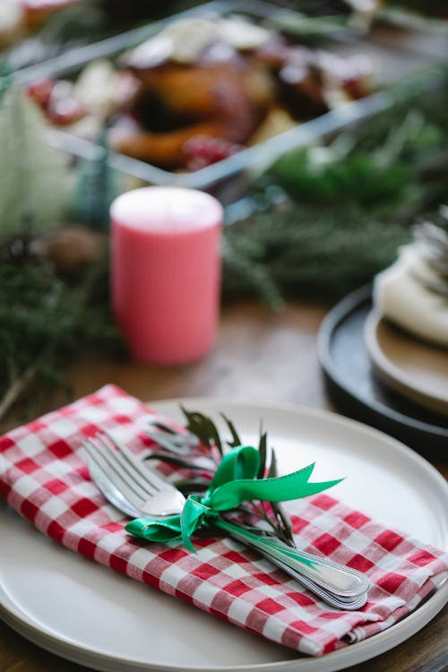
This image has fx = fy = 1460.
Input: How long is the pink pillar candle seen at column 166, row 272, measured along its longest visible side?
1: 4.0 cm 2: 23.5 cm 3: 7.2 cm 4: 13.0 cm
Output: 4
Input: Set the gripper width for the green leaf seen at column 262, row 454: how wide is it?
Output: 0.8 cm
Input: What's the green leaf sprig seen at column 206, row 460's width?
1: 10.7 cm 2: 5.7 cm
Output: 2
